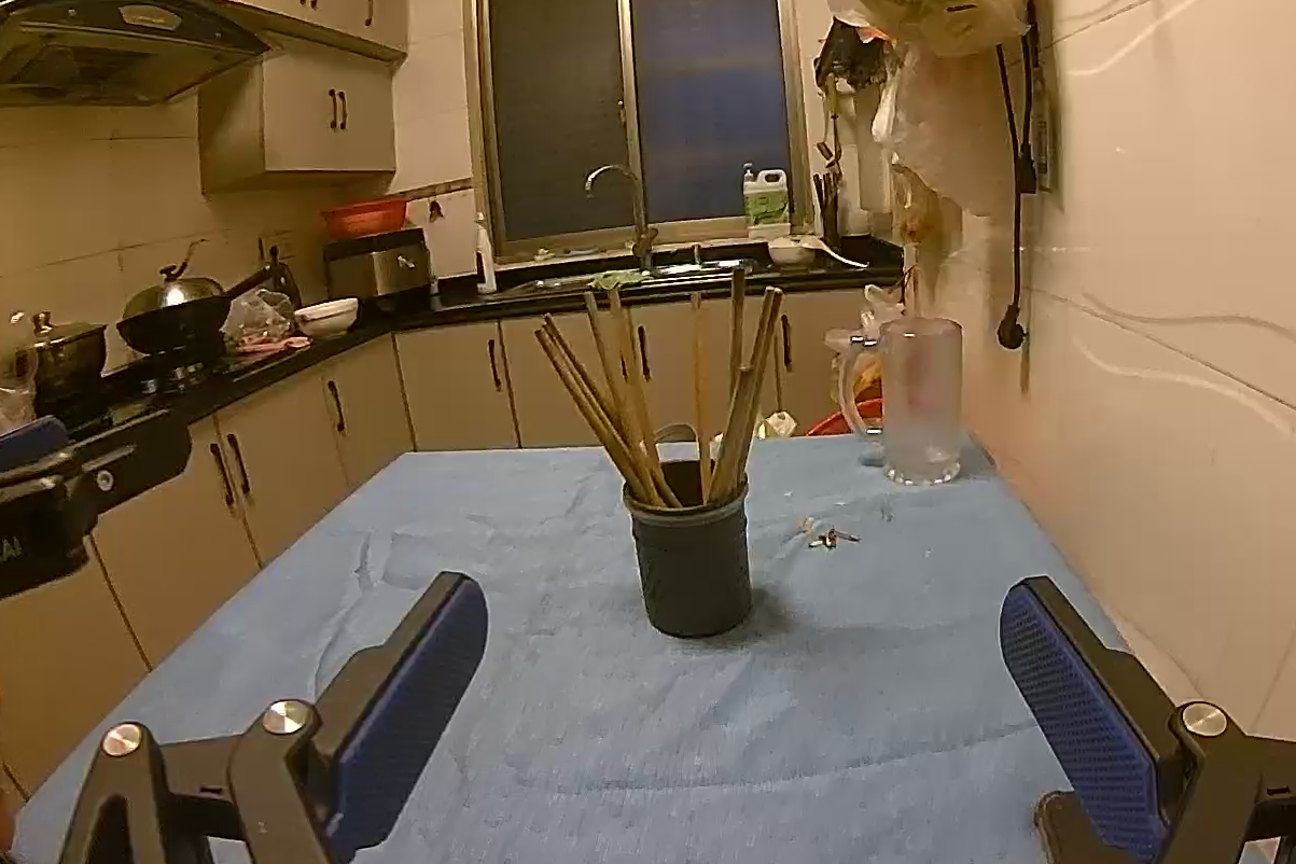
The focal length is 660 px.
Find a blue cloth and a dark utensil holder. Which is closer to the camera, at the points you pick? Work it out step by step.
Blue cloth: at (779, 822), depth ≈ 26.5 cm
Dark utensil holder: at (695, 573), depth ≈ 40.7 cm
Compare the depths: 26.5 < 40.7
Answer: blue cloth
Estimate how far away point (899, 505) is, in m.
0.580
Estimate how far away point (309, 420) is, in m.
1.318
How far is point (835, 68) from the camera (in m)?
1.751
